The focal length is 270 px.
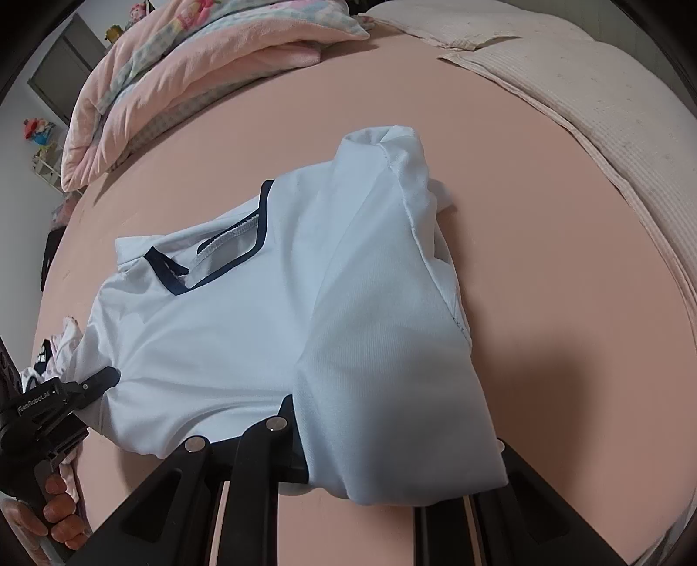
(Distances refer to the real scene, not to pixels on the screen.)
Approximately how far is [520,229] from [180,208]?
35.9cm

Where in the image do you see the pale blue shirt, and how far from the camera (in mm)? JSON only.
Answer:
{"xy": [244, 331], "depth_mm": 149}

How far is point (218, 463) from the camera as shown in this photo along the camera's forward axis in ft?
0.203

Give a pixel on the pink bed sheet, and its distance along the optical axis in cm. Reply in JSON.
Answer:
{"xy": [545, 244], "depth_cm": 14.4}

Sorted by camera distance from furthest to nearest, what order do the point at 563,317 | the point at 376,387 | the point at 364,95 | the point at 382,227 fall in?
1. the point at 364,95
2. the point at 563,317
3. the point at 382,227
4. the point at 376,387

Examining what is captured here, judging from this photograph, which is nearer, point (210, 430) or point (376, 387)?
point (376, 387)

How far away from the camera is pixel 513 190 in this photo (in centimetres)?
16.6

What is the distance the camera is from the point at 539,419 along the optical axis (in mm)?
110

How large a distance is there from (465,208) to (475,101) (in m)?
0.179

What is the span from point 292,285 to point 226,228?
0.096 m

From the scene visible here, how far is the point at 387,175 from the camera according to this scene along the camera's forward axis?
11.6cm

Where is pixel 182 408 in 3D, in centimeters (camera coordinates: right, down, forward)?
(-10.5, 6.7, 13.8)

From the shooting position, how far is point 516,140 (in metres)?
0.183

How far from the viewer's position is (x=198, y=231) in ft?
0.672

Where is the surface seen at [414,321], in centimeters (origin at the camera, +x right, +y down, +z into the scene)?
(1.9, 0.5, 7.4)

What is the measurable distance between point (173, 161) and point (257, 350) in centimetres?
43.7

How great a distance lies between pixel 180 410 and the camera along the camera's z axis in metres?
0.137

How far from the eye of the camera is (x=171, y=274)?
192 millimetres

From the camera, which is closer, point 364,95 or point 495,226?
point 495,226

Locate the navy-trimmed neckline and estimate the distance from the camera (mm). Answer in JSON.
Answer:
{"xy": [218, 261], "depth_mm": 183}
